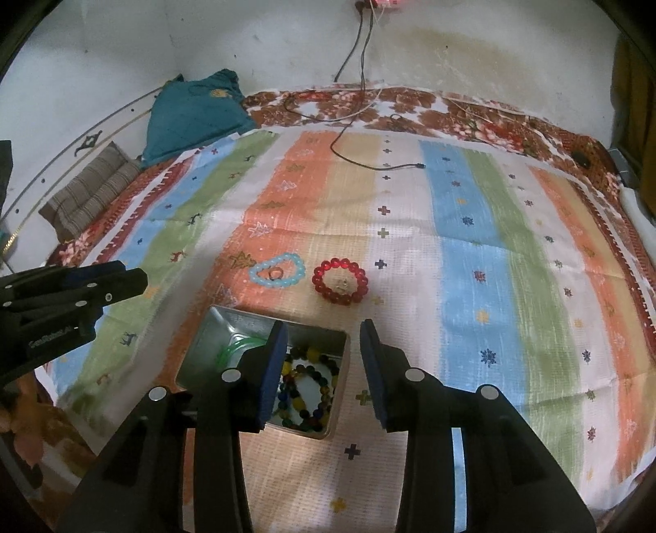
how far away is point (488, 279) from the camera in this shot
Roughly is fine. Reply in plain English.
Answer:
Around 29 cm.
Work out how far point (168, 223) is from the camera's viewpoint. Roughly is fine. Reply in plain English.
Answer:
43 cm, roughly.
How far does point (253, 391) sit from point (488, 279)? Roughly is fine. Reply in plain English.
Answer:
That's roughly 33 cm.
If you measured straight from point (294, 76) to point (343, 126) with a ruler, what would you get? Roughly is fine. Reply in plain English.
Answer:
About 46 cm, straight-line.
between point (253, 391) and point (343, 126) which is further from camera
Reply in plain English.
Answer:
Point (343, 126) is more distant.
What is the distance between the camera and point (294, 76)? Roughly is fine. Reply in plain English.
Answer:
Close to 82 cm.
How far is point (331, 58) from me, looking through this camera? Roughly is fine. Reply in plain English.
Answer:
Maybe 73 cm.
